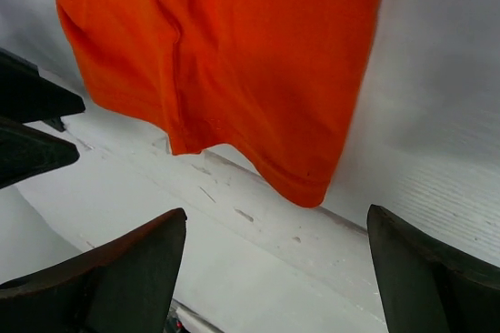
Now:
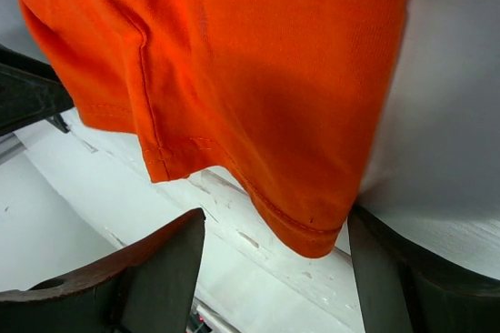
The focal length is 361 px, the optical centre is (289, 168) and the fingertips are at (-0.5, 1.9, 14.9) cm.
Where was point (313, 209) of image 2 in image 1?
[310, 164]
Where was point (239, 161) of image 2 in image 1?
[248, 133]
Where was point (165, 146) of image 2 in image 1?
[186, 124]
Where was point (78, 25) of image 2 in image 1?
[107, 27]
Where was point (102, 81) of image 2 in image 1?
[123, 74]
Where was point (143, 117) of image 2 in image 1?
[170, 99]
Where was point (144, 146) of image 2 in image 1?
[169, 124]
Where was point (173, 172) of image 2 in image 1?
[190, 146]
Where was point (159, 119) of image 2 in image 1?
[183, 102]
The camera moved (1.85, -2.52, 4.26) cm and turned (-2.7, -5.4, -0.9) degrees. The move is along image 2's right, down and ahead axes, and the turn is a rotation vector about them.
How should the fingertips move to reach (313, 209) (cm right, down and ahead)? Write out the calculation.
In image 1: (310, 164)
Lens distortion: small
Corrected for the turn = (310, 164) rotated by (2.7, 5.4, 0.9) degrees = (345, 147)
Shift in y = 147 - 209 = -62 px
Pixels from centre = 147 - 168 = -21 px
Depth = (focal length · move down - pixels from centre · move ahead) / shift = (361 · (-2.52) - (-21) · 4.26) / (-62) = (-909.72 - (-89.46)) / (-62) = -820.26 / (-62) = 13.2 cm
Right of the camera = (x - centre x) · depth / focal length = (313 - 289) · 13.2 / 361 = 0.9 cm
Down from the camera = (y - centre y) · depth / focal length = (209 - 168) · 13.2 / 361 = 1.5 cm
From the fingertips = (right, down, depth) - fingertips = (0.9, 1.5, 13.2) - (-0.5, 1.9, 14.9) = (1.4, -0.4, -1.7) cm
Would closing now pinch that exact spot? maybe
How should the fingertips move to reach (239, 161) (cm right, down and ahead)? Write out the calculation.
In image 1: (248, 133)
Lens distortion: small
Corrected for the turn = (248, 133) rotated by (2.7, 5.4, 0.9) degrees = (283, 116)
Shift in y = 116 - 161 = -45 px
Pixels from centre = 116 - 168 = -52 px
Depth = (focal length · move down - pixels from centre · move ahead) / shift = (361 · (-2.52) - (-52) · 4.26) / (-45) = (-909.72 - (-221.52)) / (-45) = -688.2 / (-45) = 15.3 cm
Right of the camera = (x - centre x) · depth / focal length = (239 - 289) · 15.3 / 361 = -2.1 cm
Down from the camera = (y - centre y) · depth / focal length = (161 - 168) · 15.3 / 361 = -0.3 cm
From the fingertips = (right, down, depth) - fingertips = (-2.1, -0.3, 15.3) - (-0.5, 1.9, 14.9) = (-1.6, -2.2, 0.4) cm
Would closing now pinch that exact spot? no
